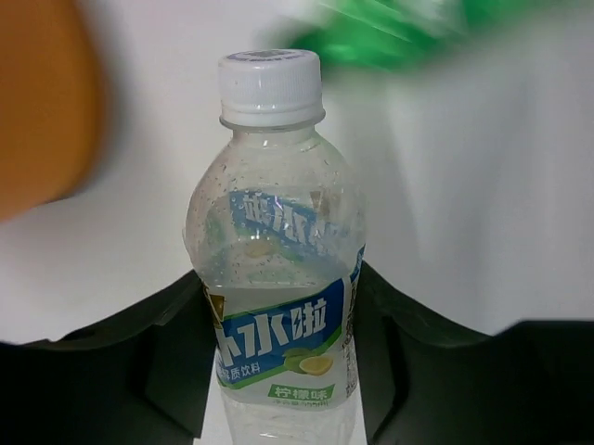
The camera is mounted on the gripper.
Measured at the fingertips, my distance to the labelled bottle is 5 cm.
